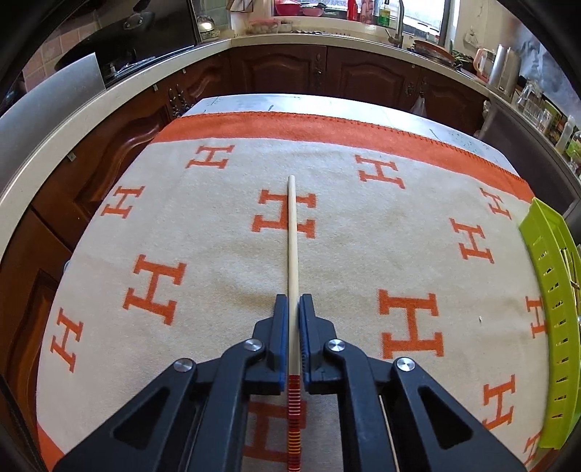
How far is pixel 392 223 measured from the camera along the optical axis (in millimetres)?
162

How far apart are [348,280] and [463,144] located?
1.211ft

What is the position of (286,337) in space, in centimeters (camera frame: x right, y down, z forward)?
(-0.1, 3.8, 8.8)

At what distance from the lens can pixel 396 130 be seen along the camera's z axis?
25.5cm

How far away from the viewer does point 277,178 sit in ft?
0.622

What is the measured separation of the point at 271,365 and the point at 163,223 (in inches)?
5.73

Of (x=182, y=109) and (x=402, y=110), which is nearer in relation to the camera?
(x=182, y=109)

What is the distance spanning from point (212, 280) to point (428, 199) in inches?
7.84

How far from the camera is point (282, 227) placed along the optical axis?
15.9 cm

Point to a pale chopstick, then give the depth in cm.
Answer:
(292, 232), 15.5 cm

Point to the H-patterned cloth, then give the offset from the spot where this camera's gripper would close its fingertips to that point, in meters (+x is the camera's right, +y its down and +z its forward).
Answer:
[203,232], offset (-0.063, -0.045, 0.026)

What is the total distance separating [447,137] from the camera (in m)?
0.279

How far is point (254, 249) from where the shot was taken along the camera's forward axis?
149mm

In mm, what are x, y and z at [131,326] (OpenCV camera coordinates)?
(-106, 54, 115)

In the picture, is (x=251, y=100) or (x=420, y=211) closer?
(x=420, y=211)

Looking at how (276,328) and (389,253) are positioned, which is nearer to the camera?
(276,328)

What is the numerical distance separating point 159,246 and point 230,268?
63mm

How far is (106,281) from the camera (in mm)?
132

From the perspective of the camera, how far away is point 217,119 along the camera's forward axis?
0.266 metres
